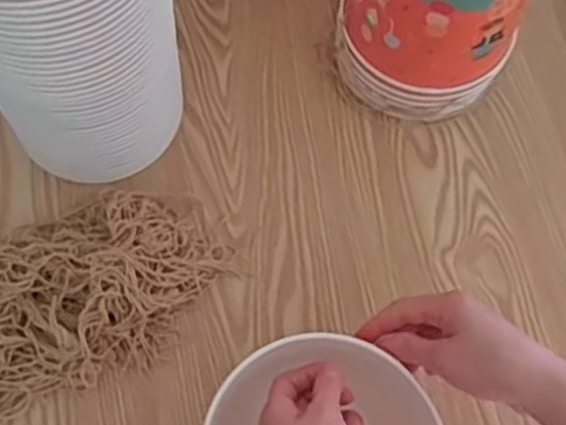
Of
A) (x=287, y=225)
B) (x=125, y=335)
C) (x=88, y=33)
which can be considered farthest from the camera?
(x=287, y=225)

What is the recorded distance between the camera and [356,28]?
0.671 m

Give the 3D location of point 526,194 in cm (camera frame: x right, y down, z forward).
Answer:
(22.8, -1.8, 70.9)

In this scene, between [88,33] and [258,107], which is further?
[258,107]

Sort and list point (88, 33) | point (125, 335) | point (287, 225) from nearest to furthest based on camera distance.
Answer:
1. point (88, 33)
2. point (125, 335)
3. point (287, 225)

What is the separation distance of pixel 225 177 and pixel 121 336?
18.0 centimetres

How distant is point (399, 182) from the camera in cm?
70.5

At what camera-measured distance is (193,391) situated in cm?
62.3

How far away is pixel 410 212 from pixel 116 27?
33.8cm

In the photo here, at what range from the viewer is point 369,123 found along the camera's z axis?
28.43 inches

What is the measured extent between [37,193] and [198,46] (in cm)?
21.9

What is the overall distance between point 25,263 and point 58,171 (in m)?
0.107

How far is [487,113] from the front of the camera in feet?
2.404

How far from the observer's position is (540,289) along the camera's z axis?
2.225ft

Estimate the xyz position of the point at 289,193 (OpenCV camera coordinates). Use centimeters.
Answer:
(0.4, -1.9, 69.1)

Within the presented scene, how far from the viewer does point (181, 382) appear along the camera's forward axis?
24.51 inches

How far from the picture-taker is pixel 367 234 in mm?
684

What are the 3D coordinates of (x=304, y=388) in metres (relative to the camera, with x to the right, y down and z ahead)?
(0.013, 0.123, 0.514)

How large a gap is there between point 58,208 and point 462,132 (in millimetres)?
395

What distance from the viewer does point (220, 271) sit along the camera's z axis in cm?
65.2

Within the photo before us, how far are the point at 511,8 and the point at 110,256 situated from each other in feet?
1.240

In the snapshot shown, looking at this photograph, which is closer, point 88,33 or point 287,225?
point 88,33

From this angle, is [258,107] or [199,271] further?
[258,107]
